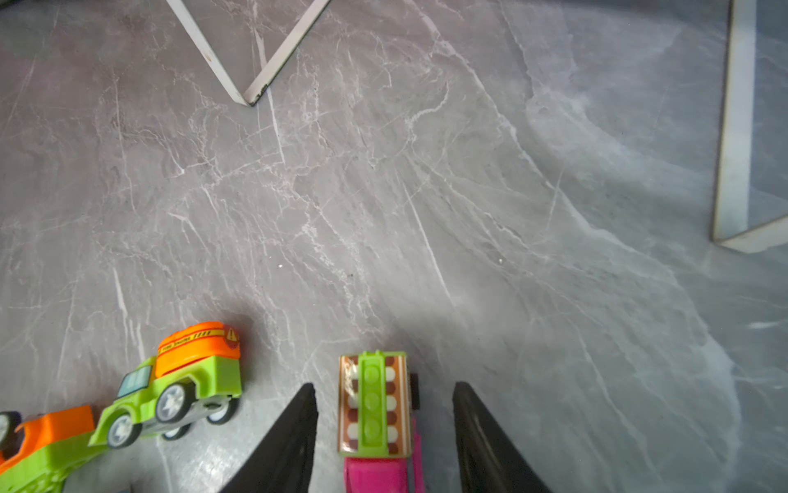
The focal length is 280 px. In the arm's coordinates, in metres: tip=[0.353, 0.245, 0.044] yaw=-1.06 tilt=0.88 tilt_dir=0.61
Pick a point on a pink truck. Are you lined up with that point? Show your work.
Pink truck: pixel (375, 409)
Going straight down, the gripper lands at: (387, 398)
Gap right in the picture ≈ -0.003 m
Gap up in the picture ≈ -0.003 m
Picture right, in the arm's axes = (cos(yaw), sin(yaw)) = (cos(-1.06), sin(-1.06)) = (0.489, -0.872)
Picture up, in the arm's axes = (-sin(yaw), cos(yaw)) = (0.872, 0.489)
Move = gap right × picture right + gap up × picture up = -0.003 × (0.489, -0.872) + (-0.003) × (0.872, 0.489) = (-0.004, 0.001) m
New position = tip + move = (0.353, 0.245) + (-0.004, 0.001) = (0.349, 0.246) m
Length of the move = √((-0.004)² + 0.001²) = 0.004 m
Lined up (within 0.02 m)? 0.004 < 0.02, so yes
